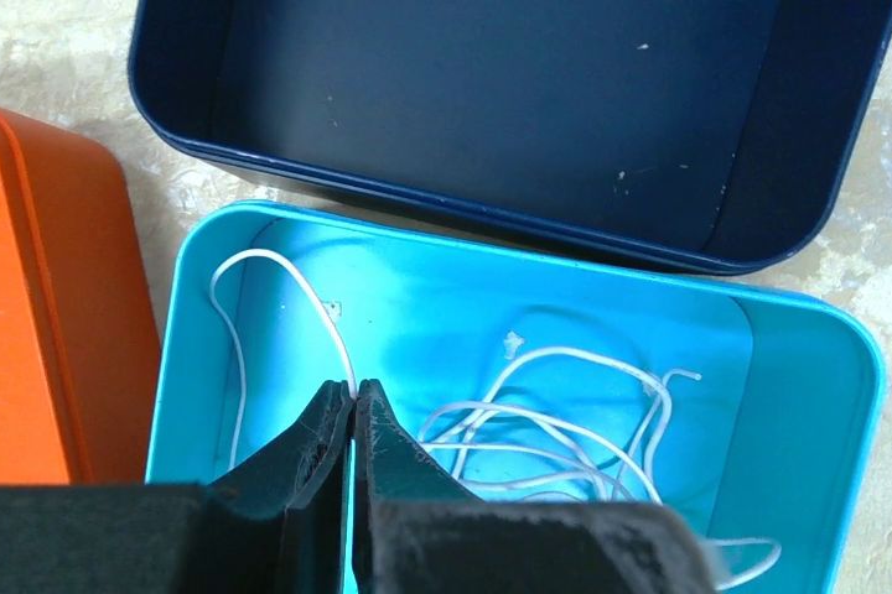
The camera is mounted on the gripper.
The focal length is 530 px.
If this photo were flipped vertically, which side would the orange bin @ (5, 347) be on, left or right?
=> Left.
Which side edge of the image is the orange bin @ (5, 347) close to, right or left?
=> Left.
